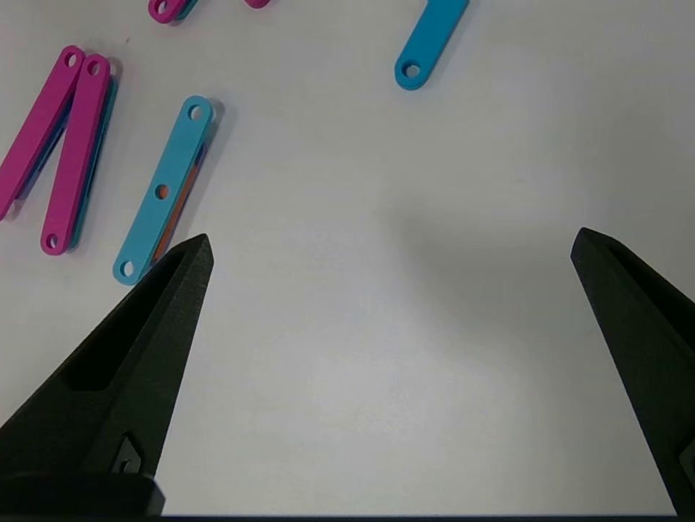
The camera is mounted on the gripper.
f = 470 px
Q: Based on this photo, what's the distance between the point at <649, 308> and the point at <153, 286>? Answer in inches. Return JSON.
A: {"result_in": 3.9}
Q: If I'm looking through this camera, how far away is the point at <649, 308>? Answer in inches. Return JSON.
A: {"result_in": 3.5}
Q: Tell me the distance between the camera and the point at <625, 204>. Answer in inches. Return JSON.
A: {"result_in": 8.7}
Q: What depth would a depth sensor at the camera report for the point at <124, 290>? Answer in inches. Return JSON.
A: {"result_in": 11.6}
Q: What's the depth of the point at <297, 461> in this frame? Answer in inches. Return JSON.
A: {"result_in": 10.0}
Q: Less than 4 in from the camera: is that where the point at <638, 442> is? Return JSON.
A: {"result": false}
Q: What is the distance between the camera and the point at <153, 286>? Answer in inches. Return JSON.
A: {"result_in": 3.9}
